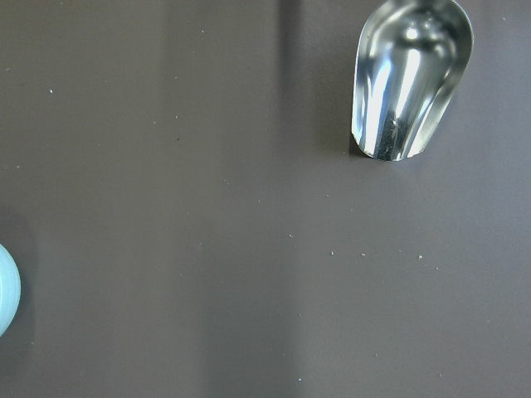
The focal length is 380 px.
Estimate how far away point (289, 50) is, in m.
0.395
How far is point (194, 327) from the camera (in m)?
0.377
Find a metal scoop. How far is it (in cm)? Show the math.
Pixel: (416, 41)
Opposite edges: (355, 75), (458, 83)
Span in the image = sqrt((458 - 355)^2 + (83 - 75)^2) = 103 px
Physical span: about 9.3 cm
Depth = focal length * physical span / span in the image = 380 * 9.3 / 103 = 34.3 cm
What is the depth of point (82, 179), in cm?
40.5
